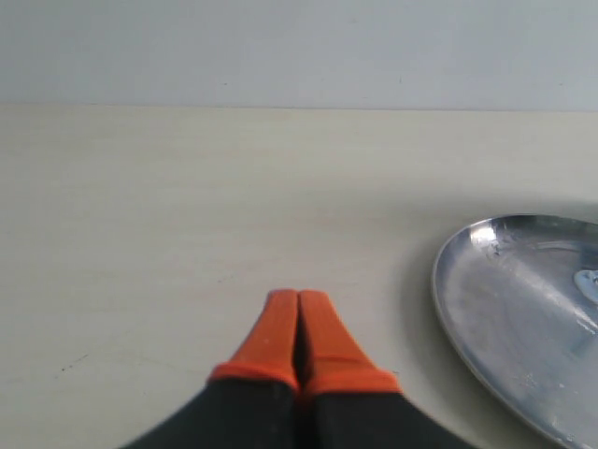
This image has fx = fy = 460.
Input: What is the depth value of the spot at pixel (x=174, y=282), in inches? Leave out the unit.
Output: 14.4
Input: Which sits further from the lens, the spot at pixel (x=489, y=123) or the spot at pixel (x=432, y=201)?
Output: spot at pixel (x=489, y=123)
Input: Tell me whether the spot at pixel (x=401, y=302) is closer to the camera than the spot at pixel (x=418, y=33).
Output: yes
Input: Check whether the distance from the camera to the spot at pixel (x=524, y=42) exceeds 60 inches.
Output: no
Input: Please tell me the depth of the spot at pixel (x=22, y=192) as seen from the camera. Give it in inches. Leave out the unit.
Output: 18.0
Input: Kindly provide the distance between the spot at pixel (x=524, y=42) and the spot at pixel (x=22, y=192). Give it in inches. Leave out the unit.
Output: 25.3
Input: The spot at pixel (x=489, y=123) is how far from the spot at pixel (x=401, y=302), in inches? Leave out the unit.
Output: 15.7
